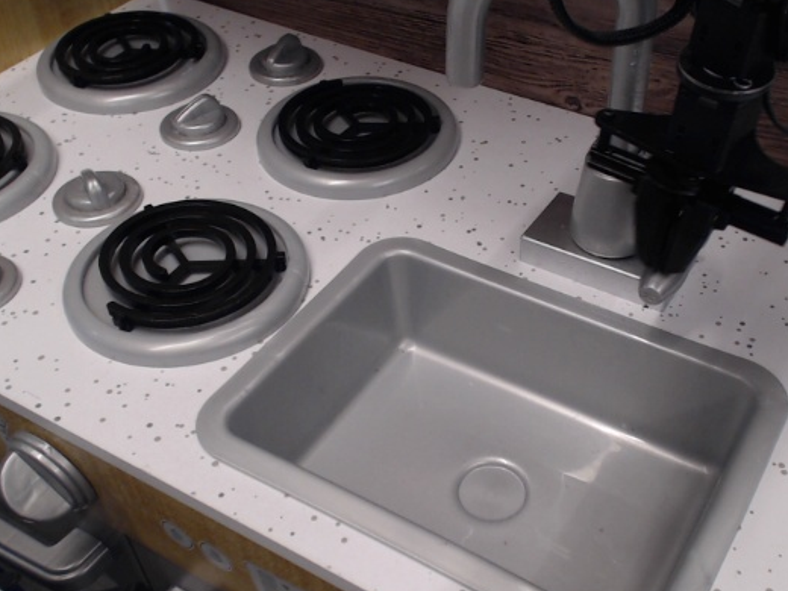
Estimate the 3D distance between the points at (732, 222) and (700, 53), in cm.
8.5
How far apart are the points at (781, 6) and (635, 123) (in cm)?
9.0
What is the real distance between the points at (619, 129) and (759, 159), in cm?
6.5
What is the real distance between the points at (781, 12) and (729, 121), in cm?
5.3
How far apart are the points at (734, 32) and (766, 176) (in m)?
0.073
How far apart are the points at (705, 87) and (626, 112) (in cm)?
6.5
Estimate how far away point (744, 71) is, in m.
0.367
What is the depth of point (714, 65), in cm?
37.4
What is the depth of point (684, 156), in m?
0.410
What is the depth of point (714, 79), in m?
0.375
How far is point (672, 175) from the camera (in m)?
0.434
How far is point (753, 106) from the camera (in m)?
0.404
